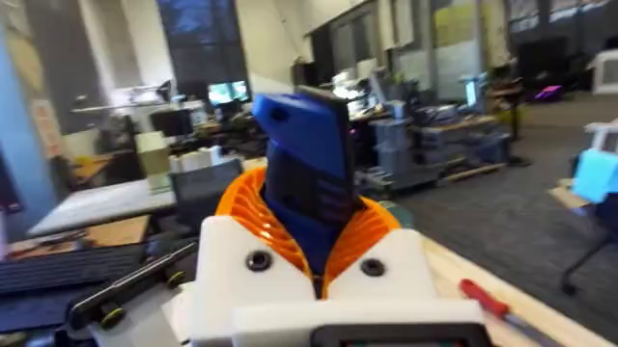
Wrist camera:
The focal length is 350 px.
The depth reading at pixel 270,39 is 6.03 m.
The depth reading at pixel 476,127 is 4.37 m.
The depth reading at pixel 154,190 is 2.49 m.
